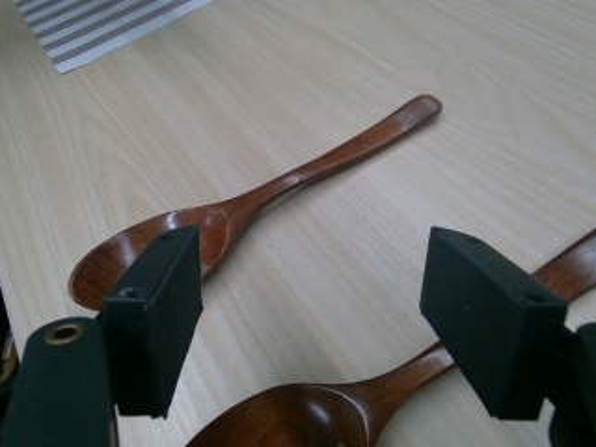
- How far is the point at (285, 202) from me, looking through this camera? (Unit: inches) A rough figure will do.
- 7 inches
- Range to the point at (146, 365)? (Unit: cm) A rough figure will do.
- 7 centimetres
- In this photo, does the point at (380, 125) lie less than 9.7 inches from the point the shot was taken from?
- yep
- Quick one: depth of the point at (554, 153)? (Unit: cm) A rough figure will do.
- 18 centimetres
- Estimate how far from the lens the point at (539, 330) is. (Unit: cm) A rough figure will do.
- 7 centimetres
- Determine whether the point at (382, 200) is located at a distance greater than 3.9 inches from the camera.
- yep
